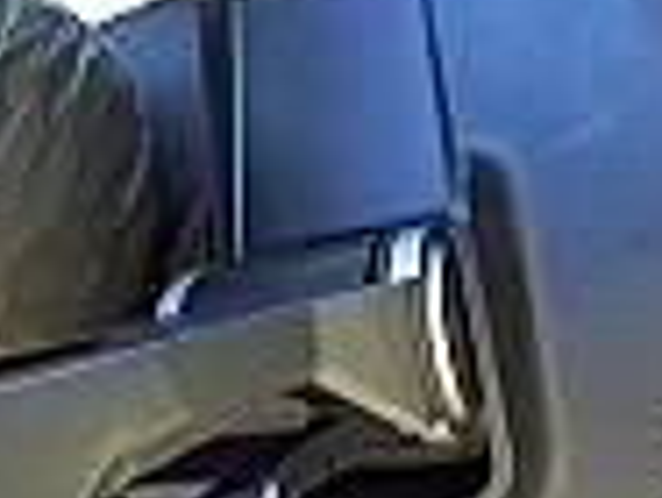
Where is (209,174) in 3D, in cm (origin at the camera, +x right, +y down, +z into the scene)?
(-9.1, -5.7, 49.9)

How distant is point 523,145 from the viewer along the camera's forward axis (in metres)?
0.394

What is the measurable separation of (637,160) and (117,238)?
0.319 m

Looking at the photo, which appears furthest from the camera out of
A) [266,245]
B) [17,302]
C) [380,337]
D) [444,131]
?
[266,245]

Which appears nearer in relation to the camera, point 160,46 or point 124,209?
point 124,209

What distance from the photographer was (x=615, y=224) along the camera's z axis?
1.212 ft

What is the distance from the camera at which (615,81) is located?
1.237 ft

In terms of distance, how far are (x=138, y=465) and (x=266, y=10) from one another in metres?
0.409

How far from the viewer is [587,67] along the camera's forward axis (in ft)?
1.259

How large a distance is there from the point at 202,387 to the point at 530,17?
32.2cm

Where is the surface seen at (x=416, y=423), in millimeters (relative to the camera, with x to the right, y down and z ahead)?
(44, 90, 332)

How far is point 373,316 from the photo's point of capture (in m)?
0.302

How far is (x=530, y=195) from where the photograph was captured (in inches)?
15.28

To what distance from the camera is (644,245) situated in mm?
363

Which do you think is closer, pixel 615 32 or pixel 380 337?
pixel 380 337

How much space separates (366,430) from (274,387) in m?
0.091

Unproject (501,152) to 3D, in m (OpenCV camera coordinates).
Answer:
(0.108, -0.061, 0.398)

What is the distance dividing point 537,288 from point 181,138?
0.294 meters

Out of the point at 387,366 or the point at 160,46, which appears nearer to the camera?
the point at 387,366

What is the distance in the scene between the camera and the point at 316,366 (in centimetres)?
26.3

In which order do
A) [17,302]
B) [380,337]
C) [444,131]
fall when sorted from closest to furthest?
[380,337], [17,302], [444,131]

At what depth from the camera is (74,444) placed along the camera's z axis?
0.170m

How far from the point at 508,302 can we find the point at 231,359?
0.730ft
